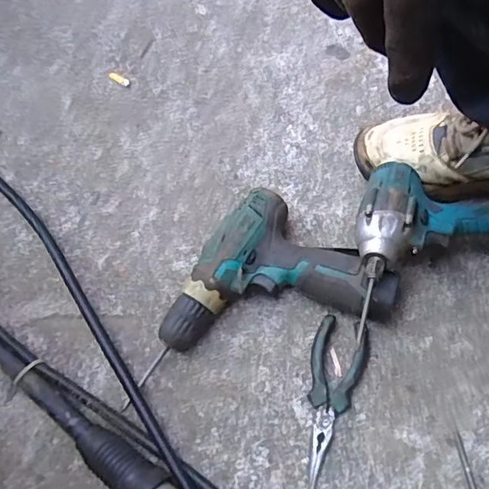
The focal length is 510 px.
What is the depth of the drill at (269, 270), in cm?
53.9
